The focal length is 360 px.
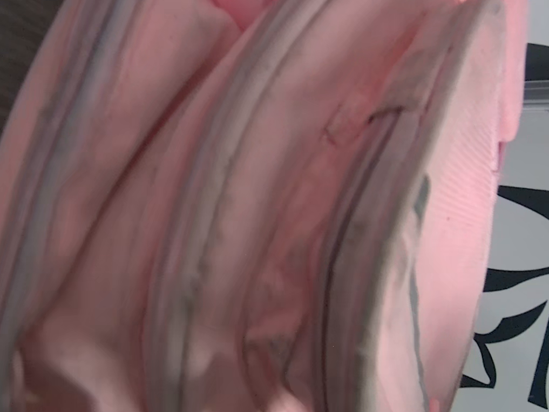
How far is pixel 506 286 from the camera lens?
2.405ft

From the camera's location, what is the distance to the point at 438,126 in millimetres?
96

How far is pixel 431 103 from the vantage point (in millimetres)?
98

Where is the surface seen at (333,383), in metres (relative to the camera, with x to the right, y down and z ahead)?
(0.013, 0.038, 0.085)

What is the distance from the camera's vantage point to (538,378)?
2.244ft

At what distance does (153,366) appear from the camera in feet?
0.289

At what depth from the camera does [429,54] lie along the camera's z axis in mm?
103

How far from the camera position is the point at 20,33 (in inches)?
3.92

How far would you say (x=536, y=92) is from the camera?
750 mm

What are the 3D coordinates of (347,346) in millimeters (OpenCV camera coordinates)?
(15, 30, 85)

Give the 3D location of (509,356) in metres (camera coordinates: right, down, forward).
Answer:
(0.387, 0.245, 0.708)

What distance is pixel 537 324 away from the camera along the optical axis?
27.57 inches
